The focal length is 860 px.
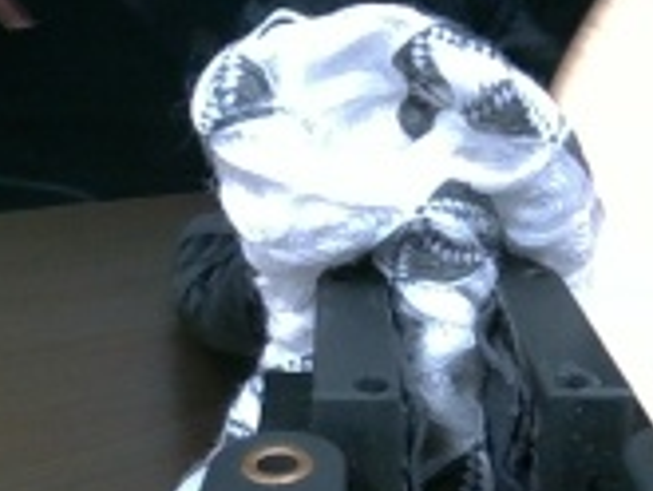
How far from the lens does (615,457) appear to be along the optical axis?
0.239 feet

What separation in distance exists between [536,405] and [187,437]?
0.140 metres

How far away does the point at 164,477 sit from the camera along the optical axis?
197 mm

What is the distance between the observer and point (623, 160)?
264 millimetres

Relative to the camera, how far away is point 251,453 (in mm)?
70

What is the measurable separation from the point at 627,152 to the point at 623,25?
66 millimetres

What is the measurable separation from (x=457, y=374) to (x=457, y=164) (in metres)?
0.022

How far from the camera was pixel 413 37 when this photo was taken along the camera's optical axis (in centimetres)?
8.6

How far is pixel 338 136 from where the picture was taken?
89mm

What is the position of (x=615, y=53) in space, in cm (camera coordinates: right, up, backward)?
(10.1, 6.7, -29.6)

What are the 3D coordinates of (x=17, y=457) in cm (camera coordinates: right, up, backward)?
(-6.9, -4.7, -19.4)

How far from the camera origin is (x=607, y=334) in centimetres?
22.3

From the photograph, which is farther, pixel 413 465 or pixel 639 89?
pixel 639 89

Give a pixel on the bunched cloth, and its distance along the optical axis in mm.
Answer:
[393,120], 89 mm

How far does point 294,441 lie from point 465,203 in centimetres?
3.3

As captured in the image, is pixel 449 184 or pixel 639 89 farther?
pixel 639 89

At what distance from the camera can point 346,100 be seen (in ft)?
0.292

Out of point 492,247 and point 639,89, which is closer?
point 492,247
